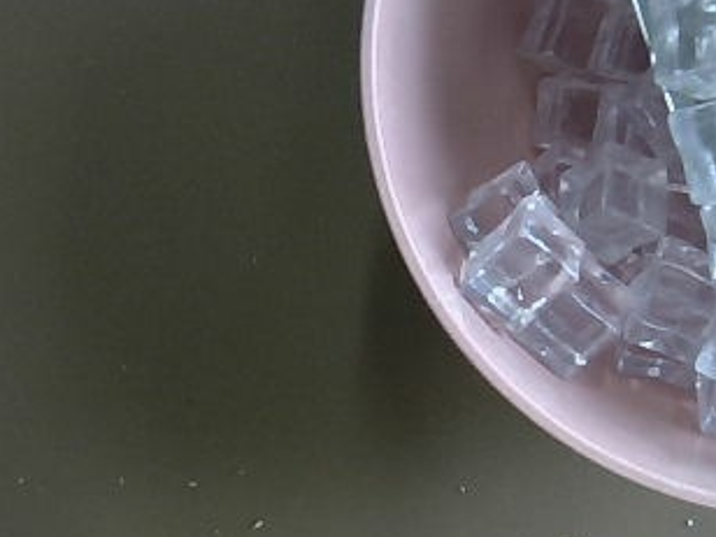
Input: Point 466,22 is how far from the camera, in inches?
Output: Its depth is about 11.6 in.
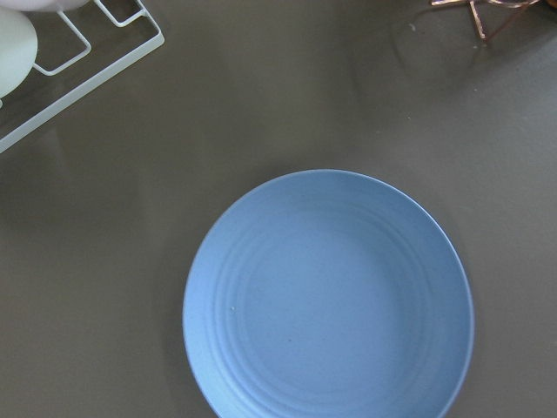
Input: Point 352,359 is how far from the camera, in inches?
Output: Its depth is about 13.2 in.
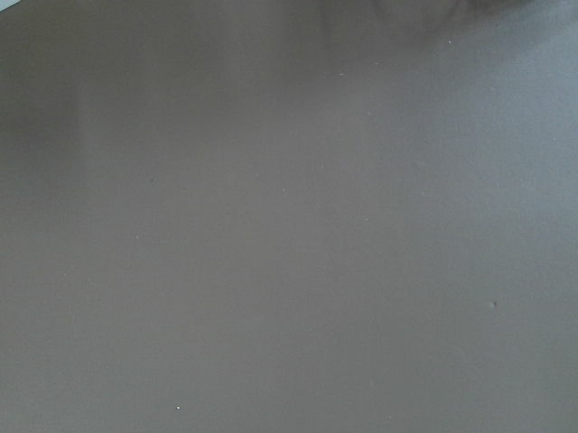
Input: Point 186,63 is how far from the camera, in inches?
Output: Its depth is about 13.4 in.
